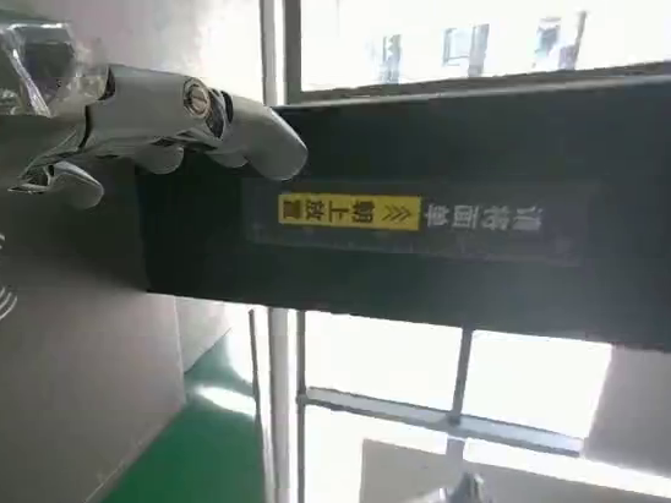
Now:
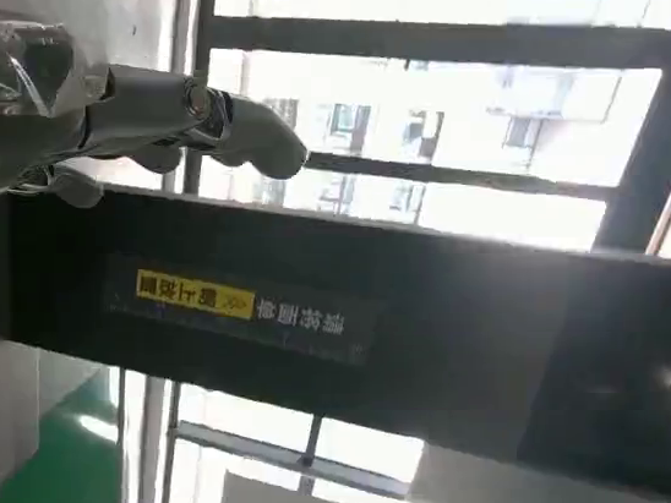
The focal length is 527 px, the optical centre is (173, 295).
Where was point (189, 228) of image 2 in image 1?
[326, 137]
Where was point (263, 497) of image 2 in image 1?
[408, 463]
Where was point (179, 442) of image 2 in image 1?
[309, 408]
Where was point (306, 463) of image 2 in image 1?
[453, 422]
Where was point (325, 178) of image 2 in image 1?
hidden
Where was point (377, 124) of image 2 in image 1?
[499, 43]
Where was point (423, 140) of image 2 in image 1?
[561, 50]
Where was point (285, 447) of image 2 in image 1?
[427, 406]
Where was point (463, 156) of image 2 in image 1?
[619, 52]
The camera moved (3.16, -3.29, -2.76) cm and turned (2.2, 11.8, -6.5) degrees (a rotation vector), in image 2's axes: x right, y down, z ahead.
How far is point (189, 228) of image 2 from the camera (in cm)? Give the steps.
In image 1: (326, 137)
Lens distortion: small
Corrected for the turn = (326, 137) rotated by (-2.2, -11.8, 6.5) degrees = (227, 176)
Disparity in y = 176 - 228 = -52 px
Pixels from centre = 176 - 295 = -119 px
Depth = (focal length * move down - pixels from centre * move ahead) / disparity = (527 * (-3.29) - (-119) * (-2.76)) / (-52) = (-1733.83 - 328.44) / (-52) = -2062.27 / (-52) = 39.7 cm
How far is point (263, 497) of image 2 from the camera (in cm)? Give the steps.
In image 1: (408, 463)
Lens distortion: small
Corrected for the turn = (408, 463) rotated by (-2.2, -11.8, 6.5) degrees = (270, 493)
Disparity in x = 270 - 263 = 7 px, too small to triangulate
Depth by eye ≈ 246.6 cm
